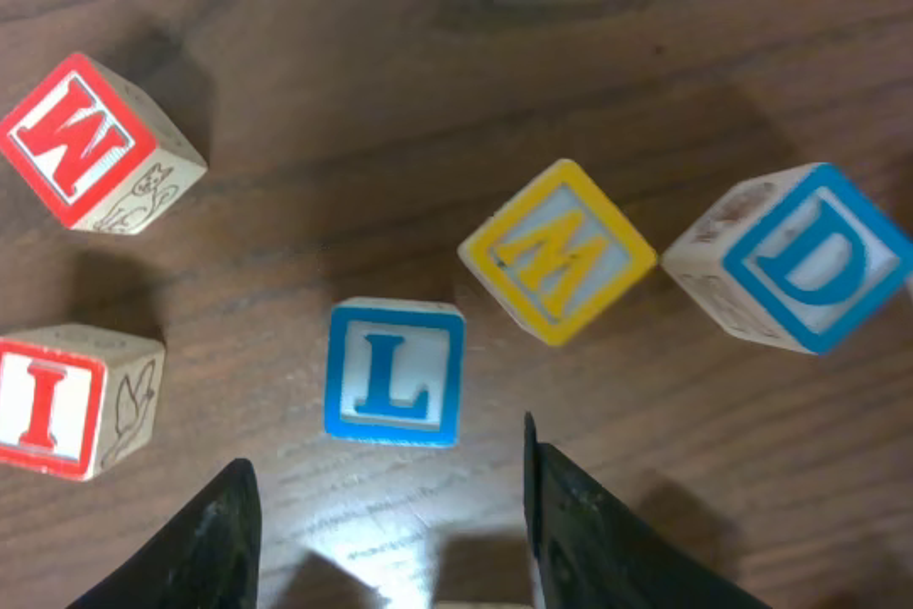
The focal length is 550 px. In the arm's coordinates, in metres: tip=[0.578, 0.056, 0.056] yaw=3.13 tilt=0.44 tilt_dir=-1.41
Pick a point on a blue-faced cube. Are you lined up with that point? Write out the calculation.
Blue-faced cube: at (394, 337)
Spot straight below the gripper: (389, 459)
Gap right in the picture ≈ 0.002 m
Gap up in the picture ≈ 0.027 m
Picture right, in the arm's axes = (cos(yaw), sin(yaw)) = (cos(3.13), sin(3.13)) = (-1.000, 0.012)
Picture up, in the arm's axes = (-sin(yaw), cos(yaw)) = (-0.012, -1.000)
Move = gap right × picture right + gap up × picture up = 0.002 × (-1.000, 0.012) + 0.027 × (-0.012, -1.000) = (-0.002, -0.027) m
New position = tip + move = (0.578, 0.056) + (-0.002, -0.027) = (0.576, 0.029) m
Distance to move = √((-0.002)² + (-0.027)²) = 0.027 m
Lined up (within 0.02 m)? 0.027 ≥ 0.02, so no
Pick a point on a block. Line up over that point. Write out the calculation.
Block: at (87, 137)
Spot straight below the gripper: (389, 459)
Gap right in the picture ≈ -0.071 m
Gap up in the picture ≈ 0.072 m
Picture right, in the arm's axes = (cos(yaw), sin(yaw)) = (cos(3.13), sin(3.13)) = (-1.000, 0.012)
Picture up, in the arm's axes = (-sin(yaw), cos(yaw)) = (-0.012, -1.000)
Move = gap right × picture right + gap up × picture up = -0.071 × (-1.000, 0.012) + 0.072 × (-0.012, -1.000) = (0.070, -0.073) m
New position = tip + move = (0.578, 0.056) + (0.070, -0.073) = (0.648, -0.017) m
Distance to move = √(0.070² + (-0.073)²) = 0.101 m
Lined up to begin with (within 0.02 m)? 0.101 ≥ 0.02, so no
